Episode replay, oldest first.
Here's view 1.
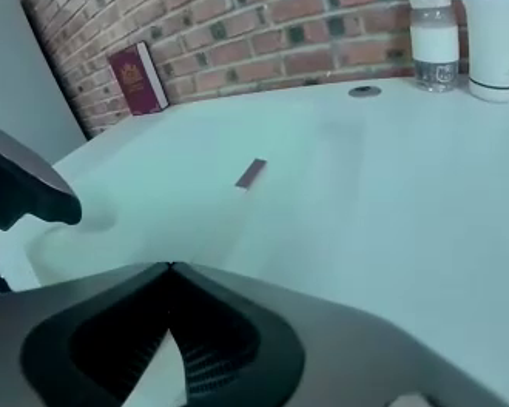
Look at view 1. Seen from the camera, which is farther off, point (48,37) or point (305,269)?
point (48,37)
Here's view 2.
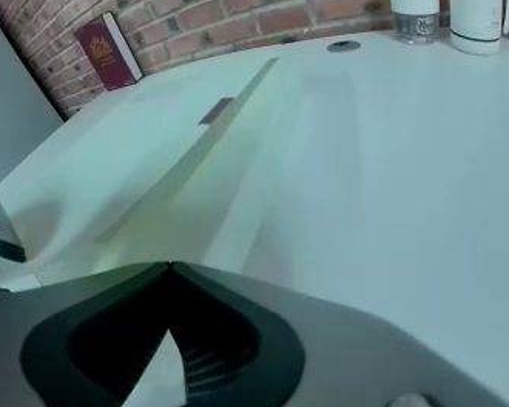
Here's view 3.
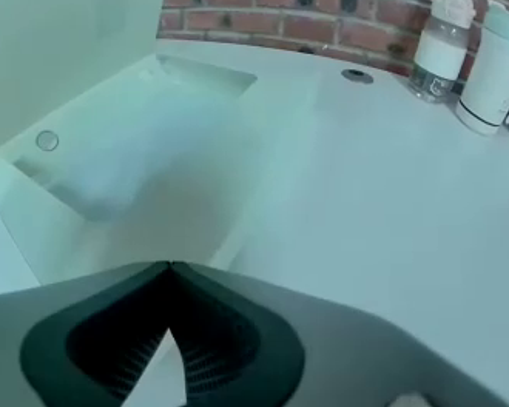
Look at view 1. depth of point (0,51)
roughly 0.387 m
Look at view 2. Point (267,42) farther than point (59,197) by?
roughly 0.180 m
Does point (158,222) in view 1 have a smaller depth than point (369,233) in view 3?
no
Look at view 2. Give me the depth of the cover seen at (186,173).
roughly 0.243 m
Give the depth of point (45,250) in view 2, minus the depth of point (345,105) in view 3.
-0.115 m
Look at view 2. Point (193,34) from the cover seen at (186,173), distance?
roughly 0.420 m
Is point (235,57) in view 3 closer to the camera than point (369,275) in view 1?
no
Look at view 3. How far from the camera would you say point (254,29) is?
roughly 0.431 m
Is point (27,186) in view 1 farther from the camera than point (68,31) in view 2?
no
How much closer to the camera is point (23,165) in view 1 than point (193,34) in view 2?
0.362 m
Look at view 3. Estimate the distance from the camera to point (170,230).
roughly 0.125 m
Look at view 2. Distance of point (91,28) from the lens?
roughly 0.397 m
